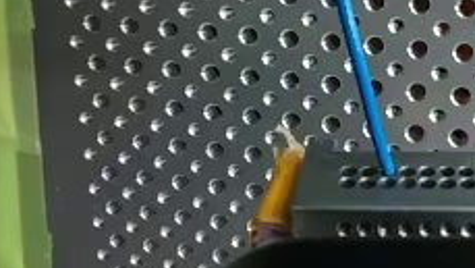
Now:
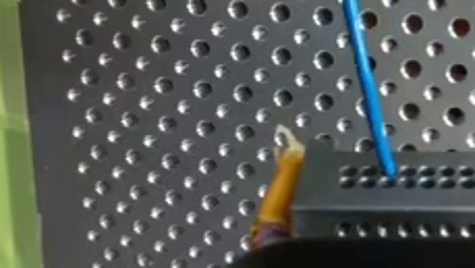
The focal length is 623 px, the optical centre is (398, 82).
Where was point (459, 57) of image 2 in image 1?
[462, 78]
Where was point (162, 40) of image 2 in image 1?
[173, 65]
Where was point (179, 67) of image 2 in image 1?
[189, 91]
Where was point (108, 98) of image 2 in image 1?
[120, 121]
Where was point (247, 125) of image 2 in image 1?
[257, 147]
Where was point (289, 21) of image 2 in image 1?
[297, 47]
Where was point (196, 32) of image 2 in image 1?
[206, 57]
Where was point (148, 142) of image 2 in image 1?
[158, 163]
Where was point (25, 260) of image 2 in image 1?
out of view
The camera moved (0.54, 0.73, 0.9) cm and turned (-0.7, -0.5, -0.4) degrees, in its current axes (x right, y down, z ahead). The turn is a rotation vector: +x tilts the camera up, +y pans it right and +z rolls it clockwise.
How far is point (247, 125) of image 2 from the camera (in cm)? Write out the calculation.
In image 1: (257, 147)
Lens distortion: small
With the camera's turn undone = (257, 147) rotated by (0.7, 0.5, 0.4) degrees = (262, 138)
Parallax in x = 262 - 247 = 15 px
Pixels from centre = 262 - 398 = -136 px
Depth = (focal length × move right - pixels from centre × move ahead) / parallax = (623 × 0.54 - (-136) × 0.9) / 15 = (336.42 - (-122.4)) / 15 = 458.82 / 15 = 30.6 cm
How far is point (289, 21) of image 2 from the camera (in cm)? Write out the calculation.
In image 1: (297, 47)
Lens distortion: small
With the camera's turn undone = (297, 47) rotated by (0.7, 0.5, 0.4) degrees = (303, 39)
Parallax in y = 39 - 21 = 18 px
Pixels from centre = 39 - 82 = -43 px
Depth = (focal length × move down - pixels from centre × move ahead) / parallax = (623 × 0.73 - (-43) × 0.9) / 18 = (454.79 - (-38.7)) / 18 = 493.49 / 18 = 27.4 cm
